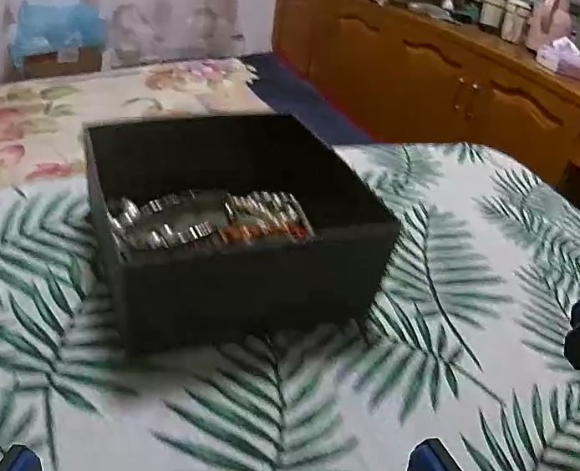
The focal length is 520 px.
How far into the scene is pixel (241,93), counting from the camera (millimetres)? Pixel (241,93) appears at a camera distance of 1309 millimetres.
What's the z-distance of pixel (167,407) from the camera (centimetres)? The distance from the camera to pixel (167,407) is 19.7 centimetres.
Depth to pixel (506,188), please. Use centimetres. In this image, the depth of pixel (506,188) is roughly 43.0 centimetres.
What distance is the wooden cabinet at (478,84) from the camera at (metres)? The wooden cabinet at (478,84) has a depth from the camera of 1.444 metres.
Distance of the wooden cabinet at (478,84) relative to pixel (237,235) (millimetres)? The distance separating pixel (237,235) and the wooden cabinet at (478,84) is roughly 1407 millimetres.
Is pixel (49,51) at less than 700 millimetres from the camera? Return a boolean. False
